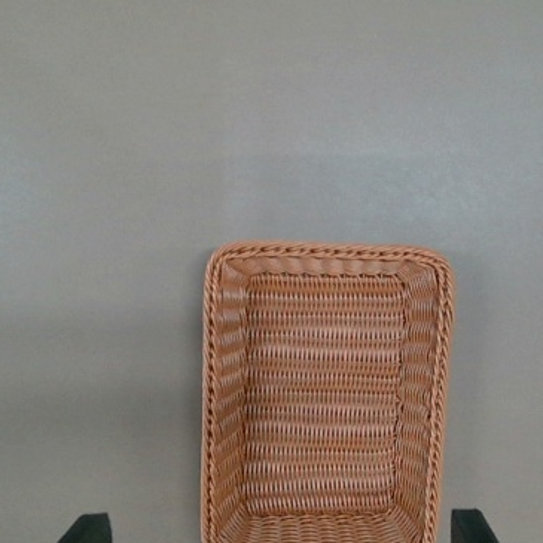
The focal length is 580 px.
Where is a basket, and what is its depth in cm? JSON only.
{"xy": [328, 335], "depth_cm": 62.7}
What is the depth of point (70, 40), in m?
0.587
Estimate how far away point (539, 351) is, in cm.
63.4
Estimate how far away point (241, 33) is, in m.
0.588
